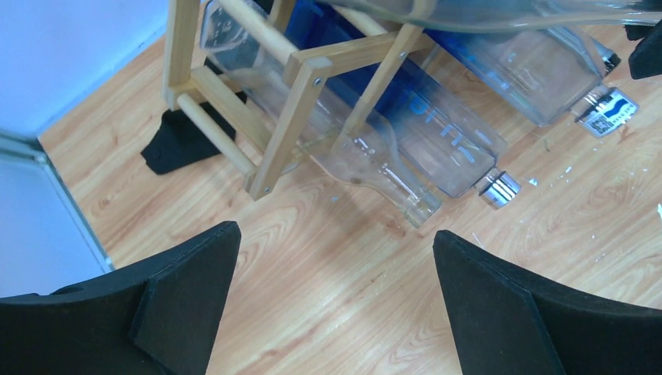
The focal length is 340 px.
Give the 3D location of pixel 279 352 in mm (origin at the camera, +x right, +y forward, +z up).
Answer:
(-69, 400, -193)

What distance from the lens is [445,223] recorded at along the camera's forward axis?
1.297 ft

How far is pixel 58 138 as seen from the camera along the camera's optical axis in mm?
482

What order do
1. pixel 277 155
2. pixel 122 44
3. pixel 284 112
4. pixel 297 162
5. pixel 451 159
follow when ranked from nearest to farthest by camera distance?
pixel 284 112 → pixel 277 155 → pixel 297 162 → pixel 451 159 → pixel 122 44

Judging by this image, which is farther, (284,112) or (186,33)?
(186,33)

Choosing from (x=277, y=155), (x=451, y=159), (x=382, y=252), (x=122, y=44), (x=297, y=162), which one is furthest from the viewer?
(x=122, y=44)

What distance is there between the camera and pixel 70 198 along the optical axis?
0.477 meters

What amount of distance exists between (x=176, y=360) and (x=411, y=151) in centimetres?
29.1

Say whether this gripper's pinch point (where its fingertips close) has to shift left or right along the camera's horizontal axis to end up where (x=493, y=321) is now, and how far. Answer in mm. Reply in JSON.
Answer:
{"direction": "right", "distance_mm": 43}

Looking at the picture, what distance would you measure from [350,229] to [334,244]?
27 mm

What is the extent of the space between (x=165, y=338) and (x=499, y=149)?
0.310m

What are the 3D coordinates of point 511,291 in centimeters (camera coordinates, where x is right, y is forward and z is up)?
(4.2, 8.1, -2.4)

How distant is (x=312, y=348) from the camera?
39.6 centimetres

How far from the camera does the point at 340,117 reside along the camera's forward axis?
0.862 feet

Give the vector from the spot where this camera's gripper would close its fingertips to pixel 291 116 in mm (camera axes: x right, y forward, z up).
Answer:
(-27, 57, 64)

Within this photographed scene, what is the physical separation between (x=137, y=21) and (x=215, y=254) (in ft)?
1.628

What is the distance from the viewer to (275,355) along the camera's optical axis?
40.0cm

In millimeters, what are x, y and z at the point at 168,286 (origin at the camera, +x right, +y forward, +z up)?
(-45, 90, -26)

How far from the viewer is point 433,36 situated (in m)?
0.285

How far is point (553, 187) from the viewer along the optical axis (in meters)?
0.384

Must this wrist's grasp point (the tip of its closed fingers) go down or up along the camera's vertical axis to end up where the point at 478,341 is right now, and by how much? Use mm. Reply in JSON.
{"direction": "down", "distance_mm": 26}

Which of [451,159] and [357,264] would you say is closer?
[451,159]

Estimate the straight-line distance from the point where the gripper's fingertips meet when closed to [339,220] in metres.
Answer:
0.264

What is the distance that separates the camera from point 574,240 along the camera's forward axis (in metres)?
0.373

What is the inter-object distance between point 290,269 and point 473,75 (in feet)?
1.081

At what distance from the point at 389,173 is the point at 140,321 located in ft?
0.687

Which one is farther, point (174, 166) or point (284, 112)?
point (174, 166)
